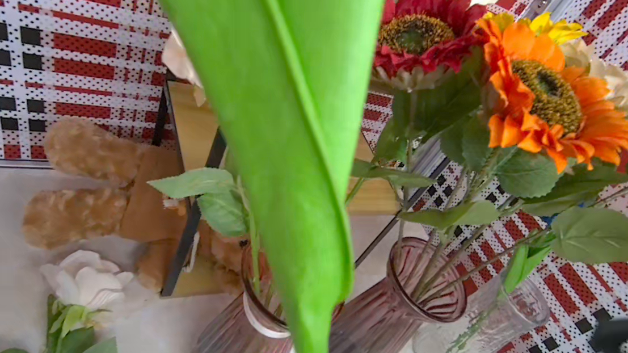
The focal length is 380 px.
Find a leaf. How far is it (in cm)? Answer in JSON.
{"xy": [601, 236], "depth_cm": 37.0}
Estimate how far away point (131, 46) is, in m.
0.500
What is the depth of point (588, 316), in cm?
63.0
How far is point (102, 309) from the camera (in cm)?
45.9
